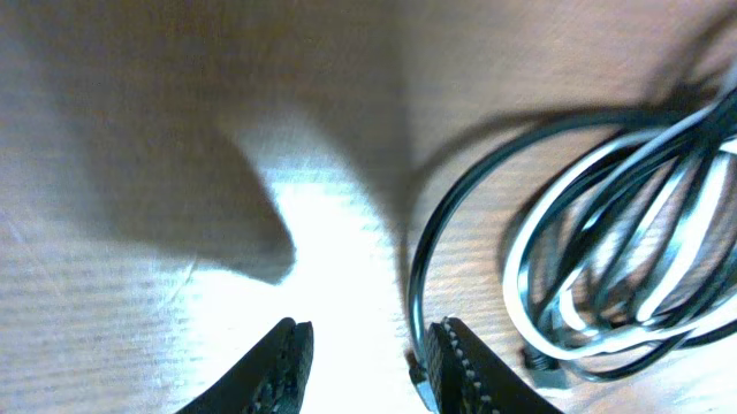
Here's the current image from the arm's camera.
- Between pixel column 425, row 345 and pixel column 403, row 113, what's closest to the camera?
- Pixel column 403, row 113
- depth of pixel column 548, row 322
- 14.6 centimetres
- How far into the scene is pixel column 361, row 229, counting from the camera?
- 10.7 centimetres
- how far is pixel column 432, row 232 from pixel column 361, row 229 in real life
- 2.2 centimetres
- Camera distance of pixel column 432, row 232?
- 11.2 centimetres
- Camera distance of pixel column 212, row 321?
- 10.6 centimetres
- Find the distance between pixel column 233, row 219 and the camera.
- 9.4 centimetres
